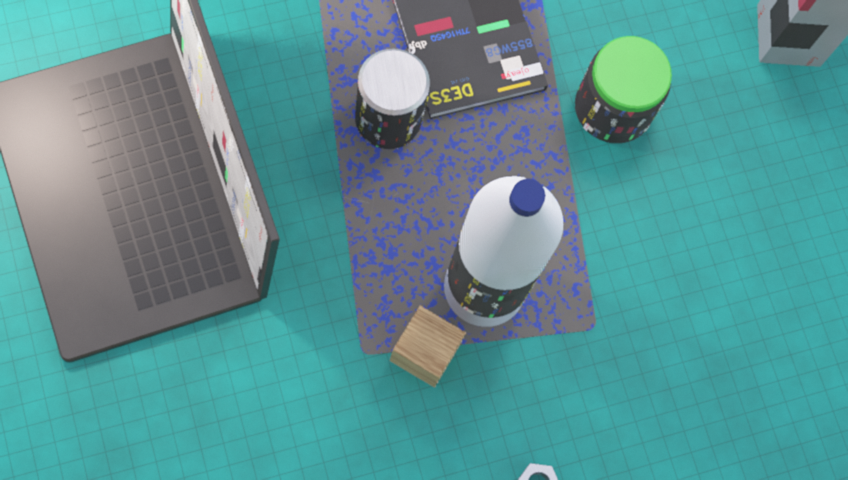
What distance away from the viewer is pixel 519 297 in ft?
4.628

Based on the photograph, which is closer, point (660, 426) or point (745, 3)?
point (660, 426)

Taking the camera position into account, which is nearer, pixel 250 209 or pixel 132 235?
pixel 250 209

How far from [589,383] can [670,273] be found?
0.506 feet

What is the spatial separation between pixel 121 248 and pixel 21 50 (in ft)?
0.850

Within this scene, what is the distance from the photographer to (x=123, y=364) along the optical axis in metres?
1.468

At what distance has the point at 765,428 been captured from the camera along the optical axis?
1.503m

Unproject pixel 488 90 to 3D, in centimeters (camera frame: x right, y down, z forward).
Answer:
(7.1, -16.6, 157.1)

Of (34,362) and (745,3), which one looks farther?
(745,3)

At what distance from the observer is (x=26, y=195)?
149.9 cm

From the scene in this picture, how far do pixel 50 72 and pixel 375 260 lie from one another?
1.341 feet

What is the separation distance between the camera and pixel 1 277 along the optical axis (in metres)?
1.484

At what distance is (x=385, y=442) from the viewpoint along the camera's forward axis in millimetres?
1467

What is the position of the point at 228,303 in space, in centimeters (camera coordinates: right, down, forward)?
(-20.4, 6.6, 148.3)

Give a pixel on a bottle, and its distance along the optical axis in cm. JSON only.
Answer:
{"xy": [502, 250], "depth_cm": 127.4}

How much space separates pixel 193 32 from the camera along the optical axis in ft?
4.584

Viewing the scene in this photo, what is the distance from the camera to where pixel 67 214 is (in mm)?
1497

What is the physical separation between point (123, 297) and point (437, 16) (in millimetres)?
466

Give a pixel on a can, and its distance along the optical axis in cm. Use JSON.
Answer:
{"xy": [391, 98], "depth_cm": 145.7}
